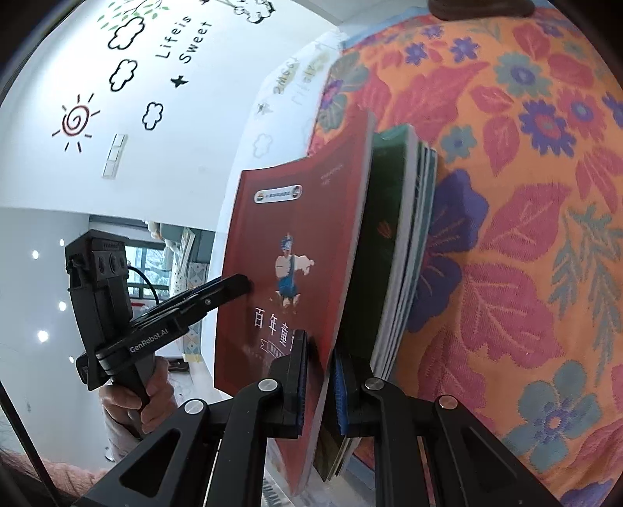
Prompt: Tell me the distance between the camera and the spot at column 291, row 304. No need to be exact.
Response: About 15 cm.

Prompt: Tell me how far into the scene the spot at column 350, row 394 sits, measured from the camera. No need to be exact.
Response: About 7 cm.

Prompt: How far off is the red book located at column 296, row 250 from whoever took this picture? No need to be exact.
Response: About 15 cm.

